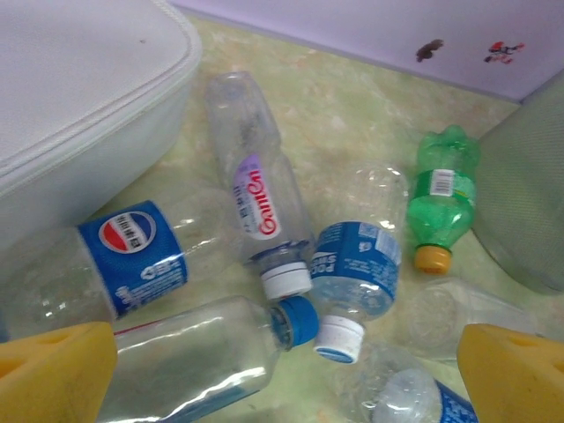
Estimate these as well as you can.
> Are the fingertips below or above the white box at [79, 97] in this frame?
below
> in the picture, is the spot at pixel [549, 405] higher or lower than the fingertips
lower
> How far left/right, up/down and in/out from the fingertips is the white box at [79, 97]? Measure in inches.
4.0 inches left, 1.6 inches up, 4.0 inches forward
